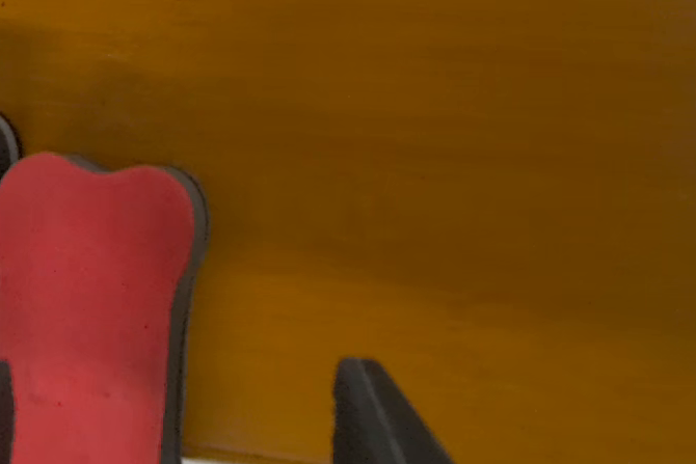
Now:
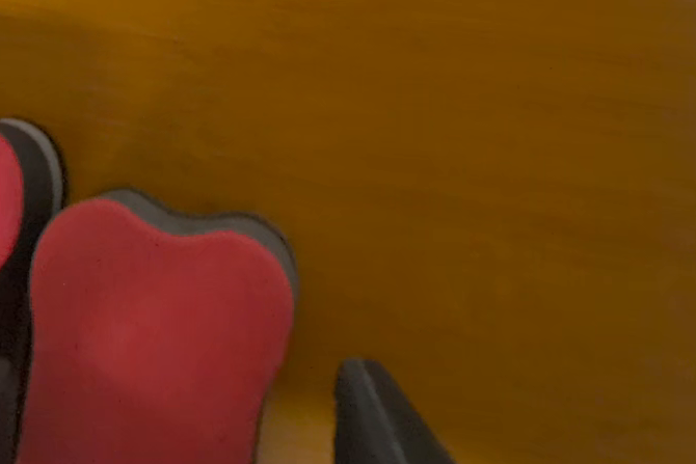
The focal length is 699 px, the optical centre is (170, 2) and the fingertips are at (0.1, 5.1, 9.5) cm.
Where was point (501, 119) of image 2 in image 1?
[358, 72]
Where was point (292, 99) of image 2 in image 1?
[197, 71]
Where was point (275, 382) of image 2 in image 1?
[189, 284]
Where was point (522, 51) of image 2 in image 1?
[370, 18]
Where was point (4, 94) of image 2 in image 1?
out of view
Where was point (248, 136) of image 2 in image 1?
[164, 104]
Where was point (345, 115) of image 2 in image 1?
[239, 80]
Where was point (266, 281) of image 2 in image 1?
[177, 206]
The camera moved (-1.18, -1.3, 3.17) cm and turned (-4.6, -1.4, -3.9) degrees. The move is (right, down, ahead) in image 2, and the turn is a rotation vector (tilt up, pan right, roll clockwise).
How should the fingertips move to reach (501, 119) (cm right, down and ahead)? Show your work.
In image 1: (358, 72)
Lens distortion: small
With the camera's turn undone = (358, 72) rotated by (4.6, 1.4, 3.9) degrees = (372, 29)
Shift in x = 372 - 501 = -129 px
Pixels from centre = 372 - 170 = 202 px
Depth = (focal length * move right - pixels from centre * move ahead) / shift = (699 * (-1.18) - 202 * 3.17) / (-129) = (-824.82 - 640.34) / (-129) = -1465.16 / (-129) = 11.4 cm
Right of the camera = (x - centre x) * depth / focal length = (501 - 170) * 11.4 / 699 = 5.4 cm
Down from the camera = (y - centre y) * depth / focal length = (119 - 2) * 11.4 / 699 = 1.9 cm
Offset = (right, down, depth) - fingertips = (5.4, 1.9, 11.4) - (0.1, 5.1, 9.5) = (5.3, -3.2, 1.9) cm
Would closing now pinch that exact spot? no
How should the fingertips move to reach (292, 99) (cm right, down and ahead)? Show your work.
In image 1: (197, 71)
Lens distortion: small
With the camera's turn undone = (197, 71) rotated by (4.6, 1.4, 3.9) degrees = (211, 17)
Shift in y = 17 - 99 = -82 px
Pixels from centre = 17 - 2 = 15 px
Depth = (focal length * move down - pixels from centre * move ahead) / shift = (699 * (-1.3) - 15 * 3.17) / (-82) = (-908.7 - 47.55) / (-82) = -956.25 / (-82) = 11.7 cm
Right of the camera = (x - centre x) * depth / focal length = (292 - 170) * 11.7 / 699 = 2.0 cm
Down from the camera = (y - centre y) * depth / focal length = (99 - 2) * 11.7 / 699 = 1.6 cm
Offset = (right, down, depth) - fingertips = (2.0, 1.6, 11.7) - (0.1, 5.1, 9.5) = (1.9, -3.5, 2.2) cm
Would closing now pinch that exact spot? no
